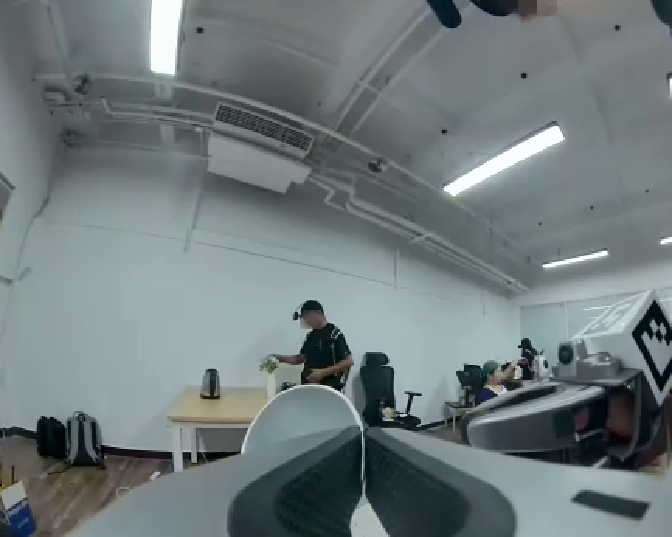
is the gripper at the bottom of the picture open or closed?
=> it looks closed
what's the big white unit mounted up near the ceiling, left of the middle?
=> an air conditioner
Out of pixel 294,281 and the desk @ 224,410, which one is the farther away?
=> Pixel 294,281.
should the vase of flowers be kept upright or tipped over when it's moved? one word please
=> upright
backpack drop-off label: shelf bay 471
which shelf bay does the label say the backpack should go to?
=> shelf bay 471
